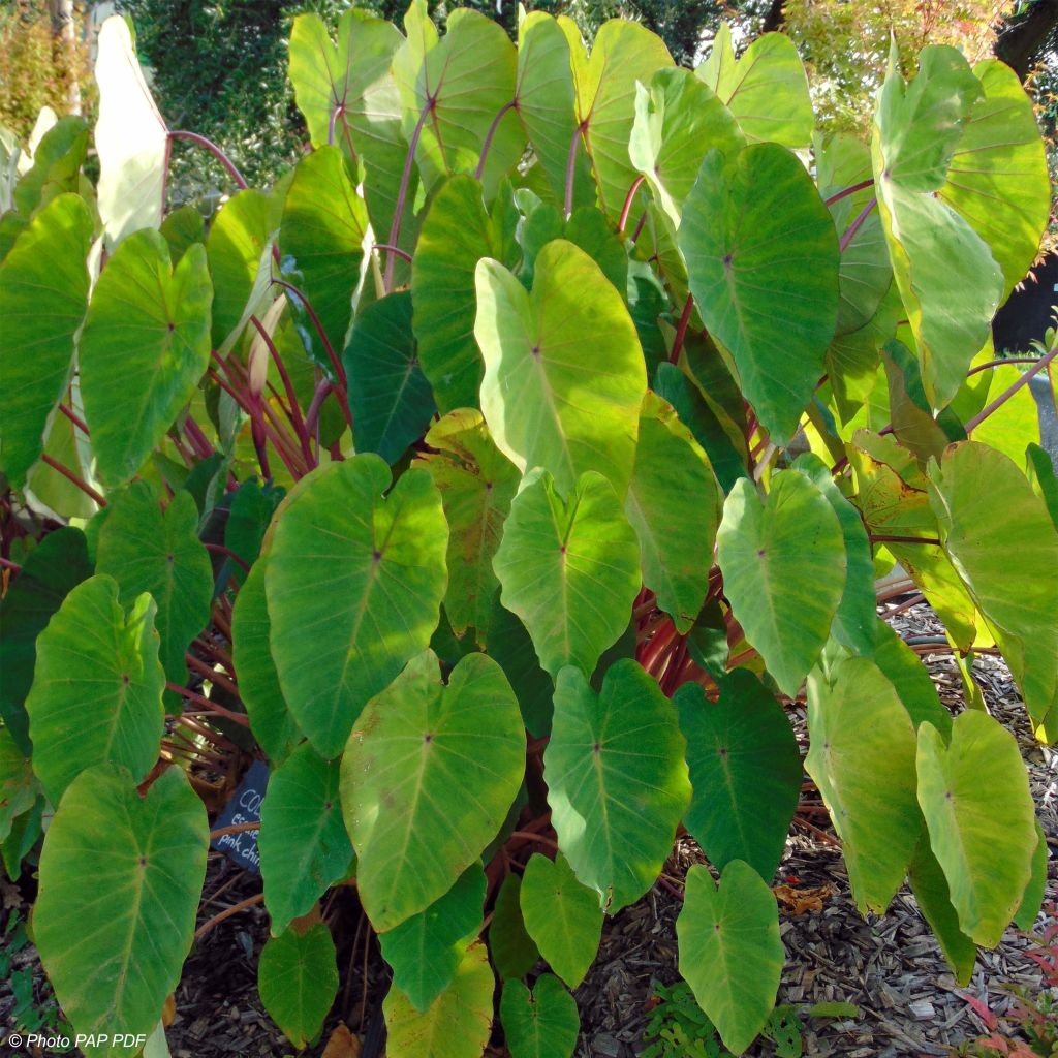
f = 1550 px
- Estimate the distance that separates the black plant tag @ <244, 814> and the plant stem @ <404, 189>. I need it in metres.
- 0.72m
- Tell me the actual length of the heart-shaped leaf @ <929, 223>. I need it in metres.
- I make the heart-shaped leaf @ <929, 223> about 0.33m.
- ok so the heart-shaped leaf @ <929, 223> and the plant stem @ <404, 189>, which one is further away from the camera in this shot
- I'd go with the plant stem.
